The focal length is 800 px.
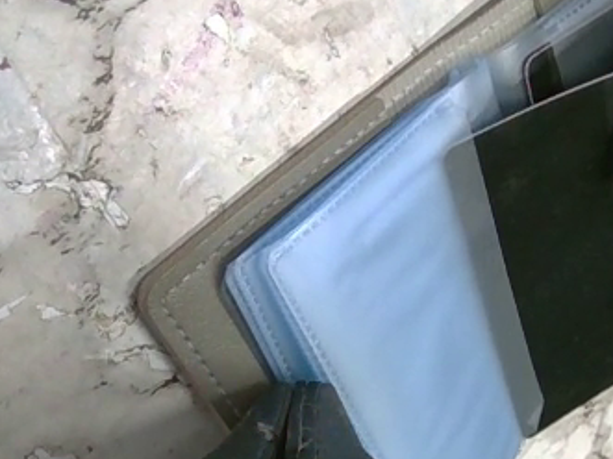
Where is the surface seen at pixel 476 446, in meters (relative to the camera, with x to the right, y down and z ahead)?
(0.039, 0.050, 0.178)

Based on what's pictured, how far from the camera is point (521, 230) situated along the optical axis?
0.559 ft

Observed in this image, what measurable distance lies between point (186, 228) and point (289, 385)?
0.110 ft

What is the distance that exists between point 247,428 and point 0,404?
0.04 m

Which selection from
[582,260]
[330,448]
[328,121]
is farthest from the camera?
[582,260]

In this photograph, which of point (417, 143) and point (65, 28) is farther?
point (417, 143)

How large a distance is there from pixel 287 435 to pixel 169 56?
6.0 centimetres

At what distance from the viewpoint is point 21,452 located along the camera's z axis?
12.3 cm

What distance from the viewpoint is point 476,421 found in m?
0.18

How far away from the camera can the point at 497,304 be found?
0.17 metres

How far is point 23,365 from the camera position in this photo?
121mm

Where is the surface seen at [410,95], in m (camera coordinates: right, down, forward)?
(0.020, -0.026, 0.158)

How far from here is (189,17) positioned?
0.13 meters

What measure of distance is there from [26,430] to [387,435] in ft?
0.23

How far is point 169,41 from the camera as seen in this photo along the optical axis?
12.6 cm

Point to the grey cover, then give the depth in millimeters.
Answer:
[191,300], 137 millimeters

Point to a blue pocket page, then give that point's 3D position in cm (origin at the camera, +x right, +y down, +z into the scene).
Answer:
(375, 310), at (1.3, 1.5, 15.1)

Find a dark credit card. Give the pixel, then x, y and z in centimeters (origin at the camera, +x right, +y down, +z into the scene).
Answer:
(587, 245), at (6.3, 0.4, 17.8)

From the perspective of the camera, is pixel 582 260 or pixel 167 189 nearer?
pixel 167 189

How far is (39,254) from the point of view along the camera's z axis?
0.393 ft
